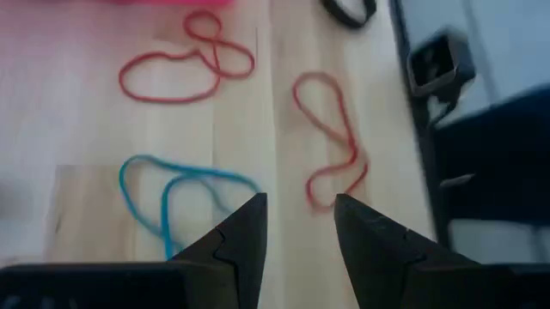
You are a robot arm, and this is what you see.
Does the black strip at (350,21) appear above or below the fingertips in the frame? Above.
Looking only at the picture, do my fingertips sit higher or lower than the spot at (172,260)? Higher.
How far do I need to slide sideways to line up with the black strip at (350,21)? Right 58 mm.
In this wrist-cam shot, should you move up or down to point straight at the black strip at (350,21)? Up.
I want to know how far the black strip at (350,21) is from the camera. 261 mm.
